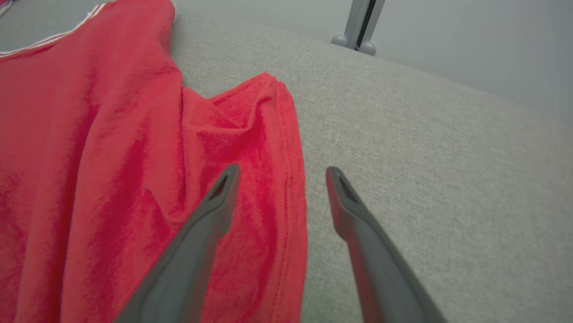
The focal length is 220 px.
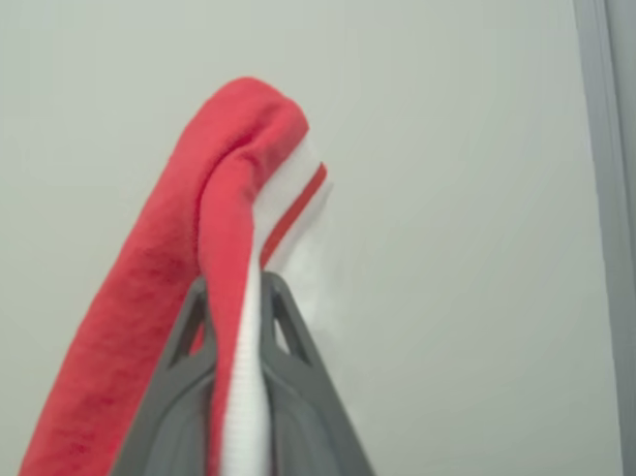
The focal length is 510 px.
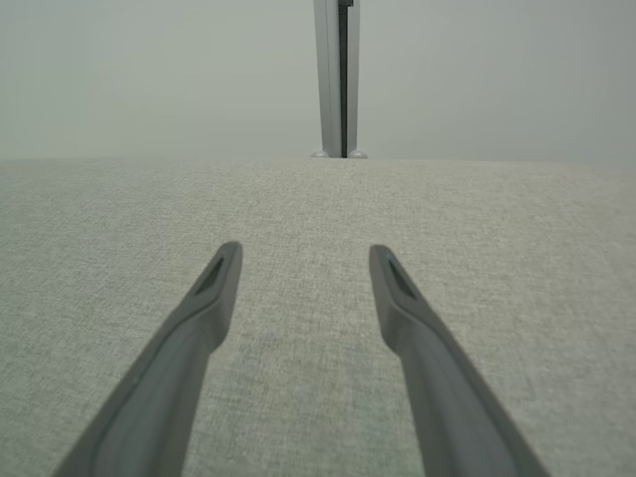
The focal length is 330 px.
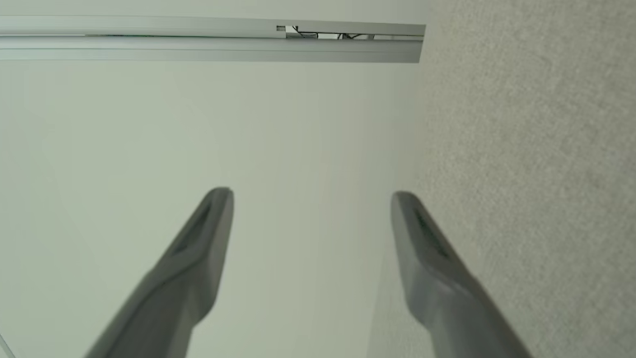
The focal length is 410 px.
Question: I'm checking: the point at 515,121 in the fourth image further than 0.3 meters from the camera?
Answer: no

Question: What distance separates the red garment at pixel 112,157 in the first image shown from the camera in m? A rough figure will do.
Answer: Maybe 0.13 meters.

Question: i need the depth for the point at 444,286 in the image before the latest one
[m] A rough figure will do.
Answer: 0.16 meters from the camera.

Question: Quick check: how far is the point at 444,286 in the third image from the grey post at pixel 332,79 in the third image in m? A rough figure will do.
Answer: Estimated: 0.47 meters.

